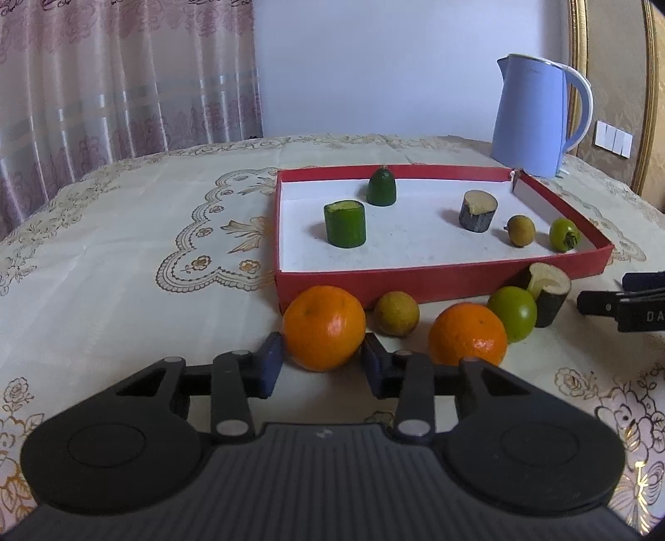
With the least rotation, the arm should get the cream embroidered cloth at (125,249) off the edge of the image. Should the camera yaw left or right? right
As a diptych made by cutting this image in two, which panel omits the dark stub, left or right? left
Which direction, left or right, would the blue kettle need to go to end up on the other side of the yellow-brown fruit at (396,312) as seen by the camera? left
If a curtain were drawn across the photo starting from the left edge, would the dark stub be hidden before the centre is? no
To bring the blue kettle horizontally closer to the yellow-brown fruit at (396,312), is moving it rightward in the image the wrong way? yes
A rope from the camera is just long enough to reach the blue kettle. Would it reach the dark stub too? yes
